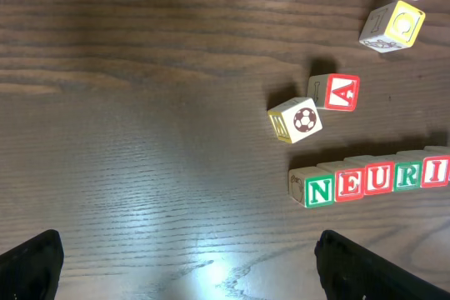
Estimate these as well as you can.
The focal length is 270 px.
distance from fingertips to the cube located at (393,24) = 26.1 cm
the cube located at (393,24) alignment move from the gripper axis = right: 17.6 cm and up: 6.8 cm
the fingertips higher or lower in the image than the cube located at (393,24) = lower
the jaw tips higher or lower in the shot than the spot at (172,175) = lower
